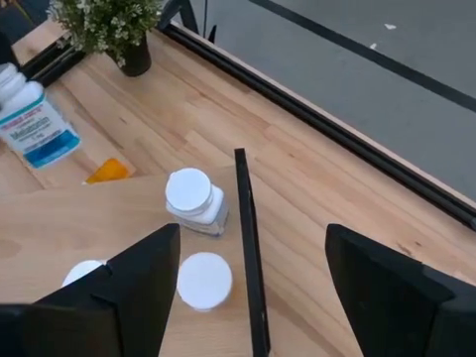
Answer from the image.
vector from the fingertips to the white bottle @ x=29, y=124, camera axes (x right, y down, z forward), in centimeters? (-17.4, -6.5, 15.6)
